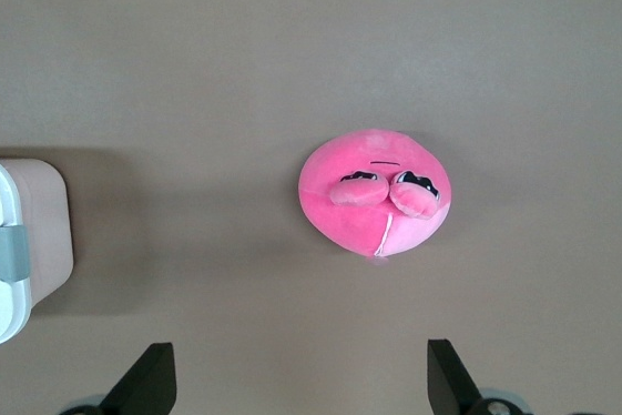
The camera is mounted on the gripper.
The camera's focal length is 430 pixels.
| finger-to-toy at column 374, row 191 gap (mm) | 285 |
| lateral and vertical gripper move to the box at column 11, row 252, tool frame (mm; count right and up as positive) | -297, -28 |
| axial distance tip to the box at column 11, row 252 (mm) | 252 |
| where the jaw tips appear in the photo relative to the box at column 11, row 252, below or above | below |
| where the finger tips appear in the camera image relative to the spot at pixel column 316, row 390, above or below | above |
